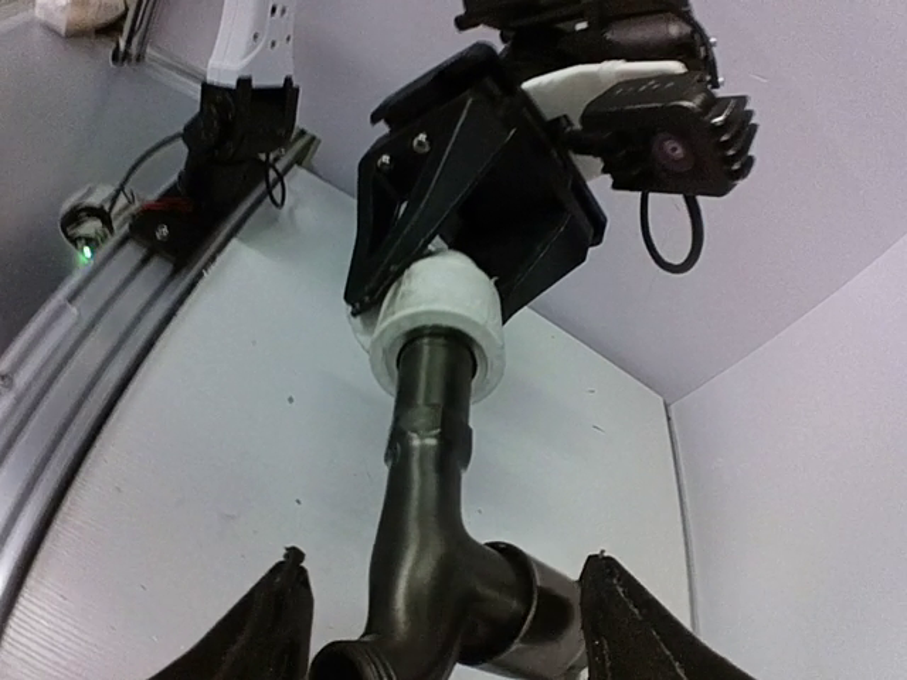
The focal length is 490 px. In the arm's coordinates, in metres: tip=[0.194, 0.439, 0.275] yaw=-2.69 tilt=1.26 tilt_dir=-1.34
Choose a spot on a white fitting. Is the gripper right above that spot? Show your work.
White fitting: at (442, 291)
Spot straight below the gripper: (454, 585)
Offset right in the picture ≈ -0.009 m
Offset up in the picture ≈ 0.075 m
Picture right, in the arm's axes = (cos(yaw), sin(yaw)) = (cos(-2.69), sin(-2.69)) = (-0.900, -0.436)
Picture up, in the arm's axes = (-sin(yaw), cos(yaw)) = (0.436, -0.900)
Move = offset right * picture right + offset up * picture up = -0.009 * (-0.900, -0.436) + 0.075 * (0.436, -0.900) = (0.041, -0.064) m
New position = tip + move = (0.194, 0.439) + (0.041, -0.064) = (0.235, 0.375) m
Distance to move = sqrt(0.041^2 + (-0.064)^2) = 0.076 m
Lined up (within 0.02 m)? 0.076 >= 0.02, so no
